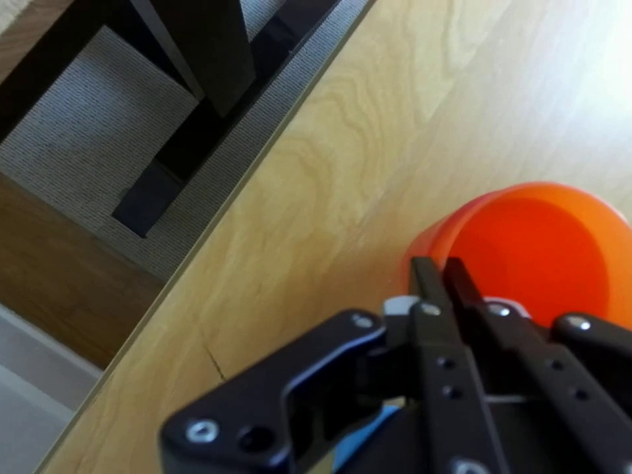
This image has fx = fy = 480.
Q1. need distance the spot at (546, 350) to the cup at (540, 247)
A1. 11.3 centimetres

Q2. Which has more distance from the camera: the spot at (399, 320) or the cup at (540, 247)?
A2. the cup at (540, 247)

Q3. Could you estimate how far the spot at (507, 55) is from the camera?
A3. 28.5 centimetres

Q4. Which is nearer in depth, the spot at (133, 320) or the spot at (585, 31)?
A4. the spot at (585, 31)

